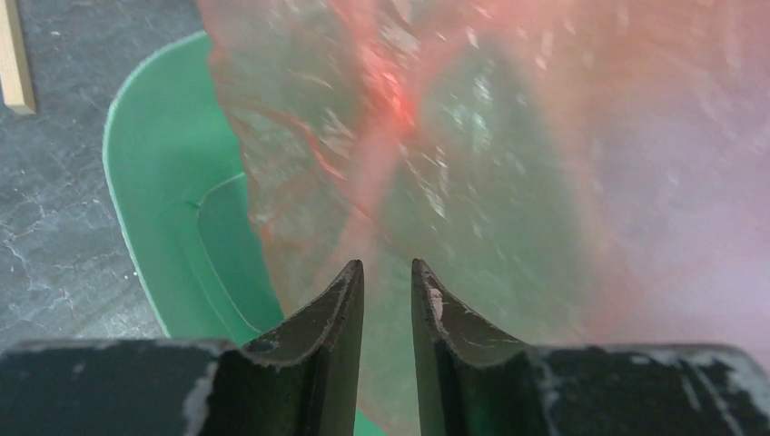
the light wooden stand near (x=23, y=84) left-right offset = 29.6 cm to the left
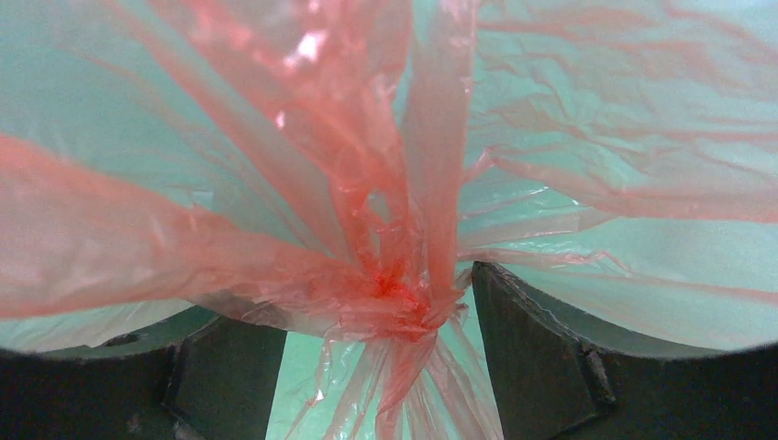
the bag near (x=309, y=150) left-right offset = 3.5 cm to the left
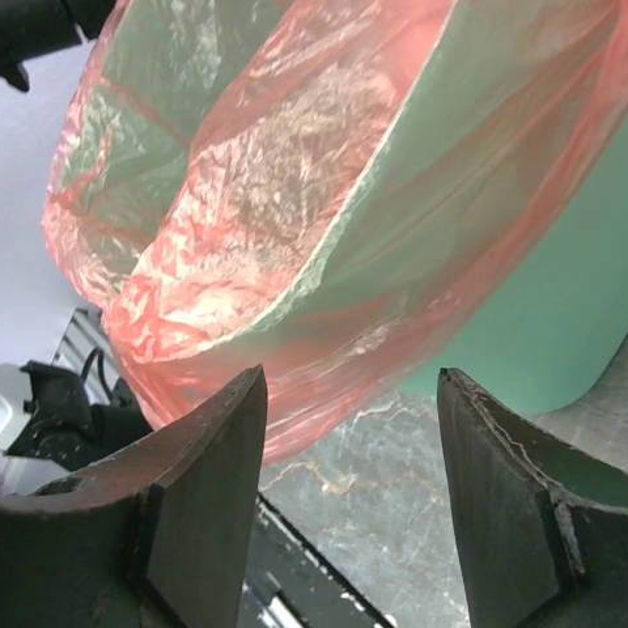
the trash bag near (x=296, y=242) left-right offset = 1.4 cm to the left
